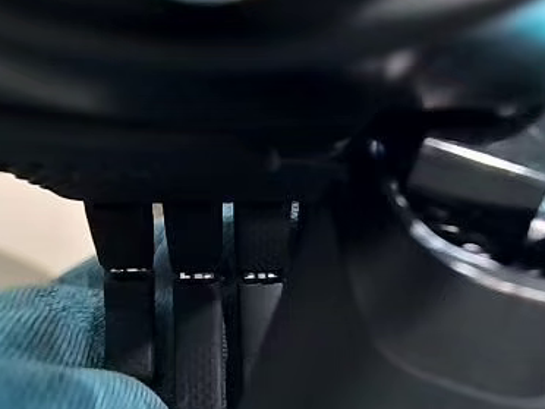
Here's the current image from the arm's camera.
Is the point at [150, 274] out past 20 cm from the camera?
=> No.
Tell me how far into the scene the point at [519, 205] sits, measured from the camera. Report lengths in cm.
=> Roughly 6.3 cm.
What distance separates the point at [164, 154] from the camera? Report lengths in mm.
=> It's 64 mm away.
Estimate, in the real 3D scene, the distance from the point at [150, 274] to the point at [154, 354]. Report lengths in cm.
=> Around 2.1 cm, point to point.
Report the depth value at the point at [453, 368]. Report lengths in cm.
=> It's 5.5 cm away.
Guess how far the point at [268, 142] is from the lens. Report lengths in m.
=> I'd say 0.062 m.
